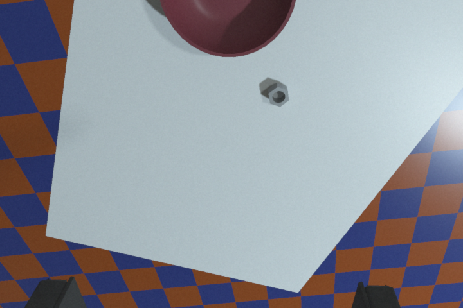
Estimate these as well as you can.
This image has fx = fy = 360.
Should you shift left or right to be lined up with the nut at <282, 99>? right
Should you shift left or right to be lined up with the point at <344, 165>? right
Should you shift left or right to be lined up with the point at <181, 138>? left
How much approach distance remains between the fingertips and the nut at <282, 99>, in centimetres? approx. 26.8 cm
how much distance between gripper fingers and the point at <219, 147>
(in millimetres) approx. 300 mm
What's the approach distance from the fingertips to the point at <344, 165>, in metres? approx. 0.280 m
